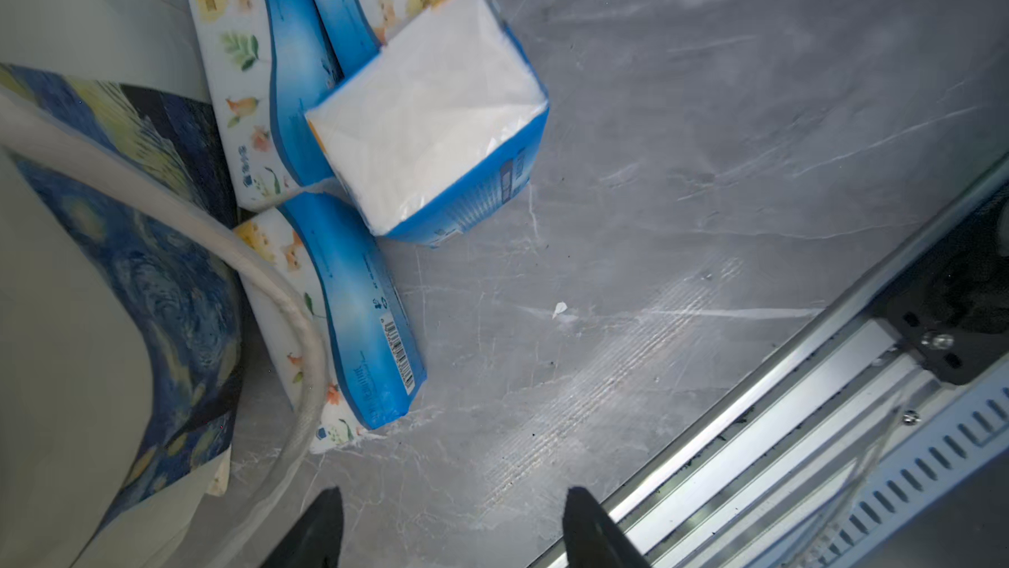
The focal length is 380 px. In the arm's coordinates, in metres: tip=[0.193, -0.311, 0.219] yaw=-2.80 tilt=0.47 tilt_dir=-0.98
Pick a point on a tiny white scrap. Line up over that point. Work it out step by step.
Tiny white scrap: at (559, 310)
Spot straight below the gripper: (491, 360)
Offset right in the picture ~ 0.051 m
Offset up in the picture ~ 0.036 m
Picture right, in the arm's axes = (cos(yaw), sin(yaw)) = (cos(-2.80), sin(-2.80)) = (-0.942, -0.335)
Picture up, in the arm's axes = (-sin(yaw), cos(yaw)) = (0.335, -0.942)
Move = offset right * picture right + offset up * picture up = 0.051 * (-0.942, -0.335) + 0.036 * (0.335, -0.942) = (-0.036, -0.051) m
Goal = tip + move = (0.193, -0.311) + (-0.036, -0.051) = (0.157, -0.362) m
Length of the move = sqrt((-0.036)**2 + (-0.051)**2) = 0.062 m
Lined up before the move (within 0.02 m)? 0.062 >= 0.02, so no
